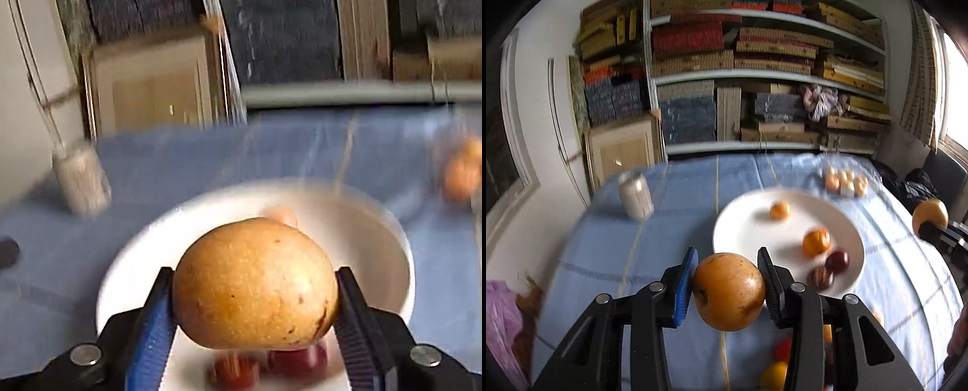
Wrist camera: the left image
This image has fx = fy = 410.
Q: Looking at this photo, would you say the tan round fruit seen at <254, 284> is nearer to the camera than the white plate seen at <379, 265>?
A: Yep.
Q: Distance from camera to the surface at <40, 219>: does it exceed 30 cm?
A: Yep.
